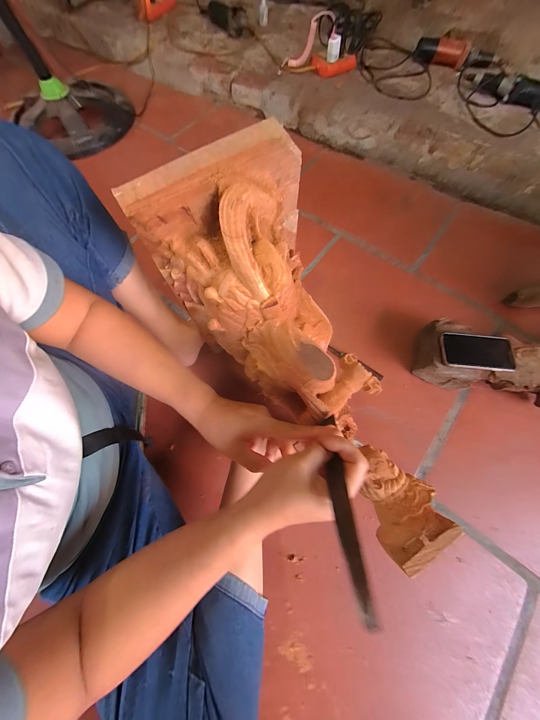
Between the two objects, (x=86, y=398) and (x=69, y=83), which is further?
(x=69, y=83)

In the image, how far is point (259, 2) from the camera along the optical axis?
105.5 cm

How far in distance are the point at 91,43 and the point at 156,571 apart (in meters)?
1.894

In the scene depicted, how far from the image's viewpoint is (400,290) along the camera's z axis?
0.655 meters

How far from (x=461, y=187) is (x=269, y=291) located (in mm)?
890

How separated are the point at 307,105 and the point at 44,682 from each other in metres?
1.397

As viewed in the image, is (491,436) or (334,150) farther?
(334,150)

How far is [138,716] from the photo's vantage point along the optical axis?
0.243 meters

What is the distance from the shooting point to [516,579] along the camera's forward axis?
1.500 ft

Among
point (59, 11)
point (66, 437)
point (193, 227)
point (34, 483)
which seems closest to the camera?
point (34, 483)

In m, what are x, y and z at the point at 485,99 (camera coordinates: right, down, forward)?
(0.774, -0.935, 0.860)

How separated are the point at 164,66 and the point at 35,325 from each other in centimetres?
138.2

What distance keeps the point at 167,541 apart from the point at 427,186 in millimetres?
1126

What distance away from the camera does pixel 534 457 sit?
53.2cm

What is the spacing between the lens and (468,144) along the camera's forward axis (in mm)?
730

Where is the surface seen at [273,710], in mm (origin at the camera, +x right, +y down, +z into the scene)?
(5, 584, 400)

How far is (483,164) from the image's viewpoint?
717 mm

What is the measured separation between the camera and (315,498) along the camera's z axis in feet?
0.656

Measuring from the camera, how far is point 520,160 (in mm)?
699

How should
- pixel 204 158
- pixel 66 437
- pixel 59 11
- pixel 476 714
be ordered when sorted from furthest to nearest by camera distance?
1. pixel 59 11
2. pixel 476 714
3. pixel 204 158
4. pixel 66 437

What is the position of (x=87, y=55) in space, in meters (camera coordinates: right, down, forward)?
(-0.814, -1.361, 1.071)

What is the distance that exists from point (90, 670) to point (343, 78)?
5.187 ft

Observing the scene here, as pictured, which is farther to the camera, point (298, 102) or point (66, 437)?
point (298, 102)
